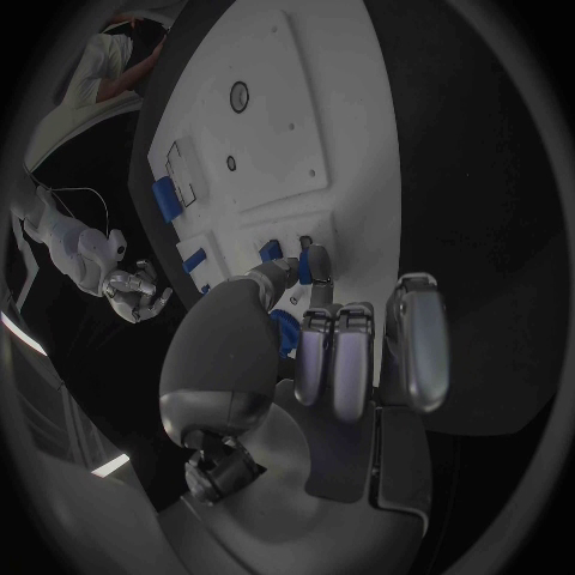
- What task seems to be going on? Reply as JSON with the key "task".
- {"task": "handling a small part at a board"}
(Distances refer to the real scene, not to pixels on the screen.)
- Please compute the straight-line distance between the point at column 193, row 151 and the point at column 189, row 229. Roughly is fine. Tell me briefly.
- Estimated: 0.14 m.
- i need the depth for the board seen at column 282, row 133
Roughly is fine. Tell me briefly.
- 0.10 m, roughly.
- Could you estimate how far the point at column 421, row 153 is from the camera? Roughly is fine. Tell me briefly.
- Depth: 0.07 m.
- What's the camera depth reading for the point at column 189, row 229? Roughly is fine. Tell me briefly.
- Around 0.27 m.
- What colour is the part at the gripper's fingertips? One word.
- Blue
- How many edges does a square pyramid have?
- Eight edges
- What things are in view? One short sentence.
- A robot hand, white boards with holes, several blue parts, another robot and a person are in view.
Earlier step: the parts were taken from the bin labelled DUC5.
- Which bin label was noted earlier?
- Bin DUC5
